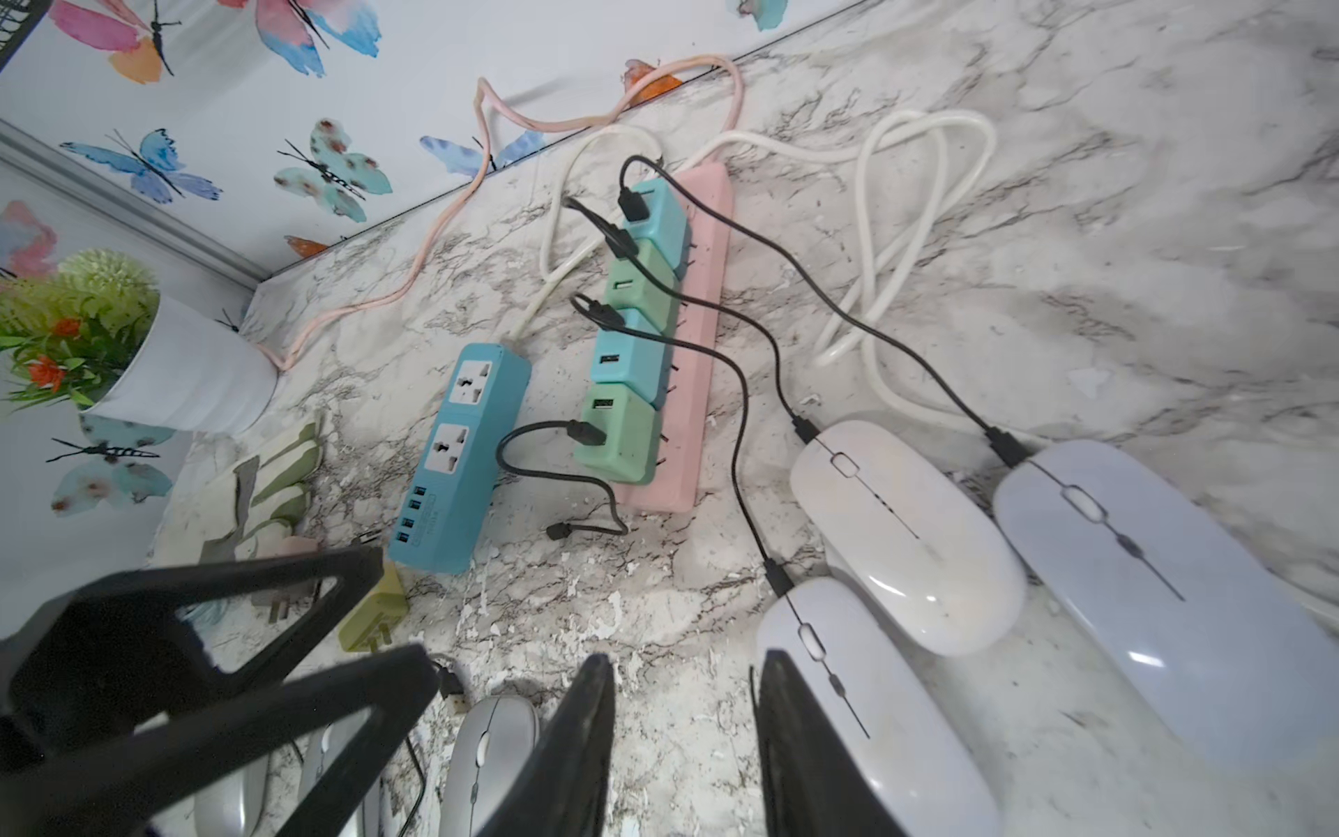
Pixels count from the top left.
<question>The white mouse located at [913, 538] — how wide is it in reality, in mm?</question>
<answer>57</answer>
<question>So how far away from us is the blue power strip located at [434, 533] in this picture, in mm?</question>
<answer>315</answer>
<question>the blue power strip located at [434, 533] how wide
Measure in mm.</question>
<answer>56</answer>
